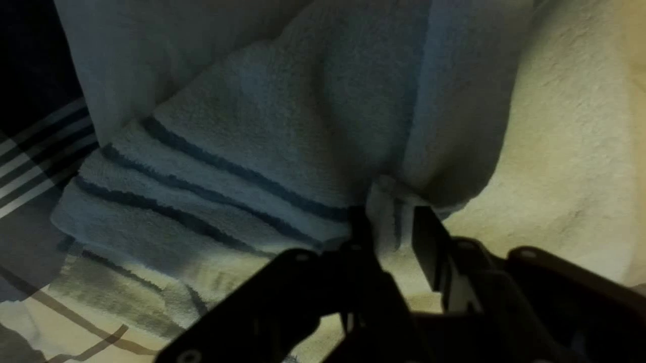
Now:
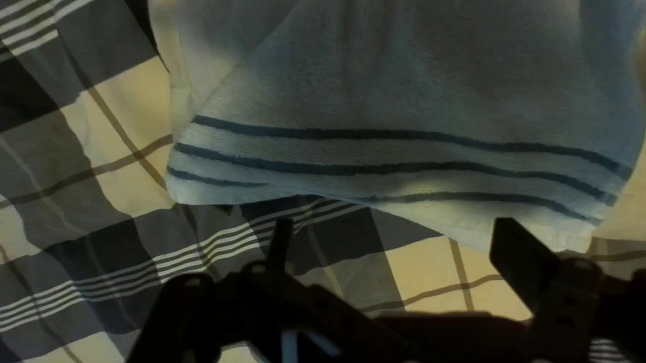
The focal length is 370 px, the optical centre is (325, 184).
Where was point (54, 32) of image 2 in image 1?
out of view
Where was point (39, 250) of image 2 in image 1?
out of view
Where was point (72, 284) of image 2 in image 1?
out of view
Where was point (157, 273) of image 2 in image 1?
out of view
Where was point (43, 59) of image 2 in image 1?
out of view
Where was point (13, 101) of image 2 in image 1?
out of view
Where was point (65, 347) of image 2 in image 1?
out of view
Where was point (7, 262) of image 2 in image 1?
out of view
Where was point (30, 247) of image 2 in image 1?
out of view
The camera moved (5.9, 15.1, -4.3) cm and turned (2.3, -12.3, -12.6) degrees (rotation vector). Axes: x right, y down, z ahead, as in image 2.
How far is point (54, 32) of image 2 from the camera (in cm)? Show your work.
Match in image 1: out of view, so can't triangulate
Depth by eye ≈ 33.8 cm
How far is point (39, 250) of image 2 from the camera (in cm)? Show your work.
Match in image 1: out of view, so can't triangulate
Depth by eye ≈ 47.0 cm
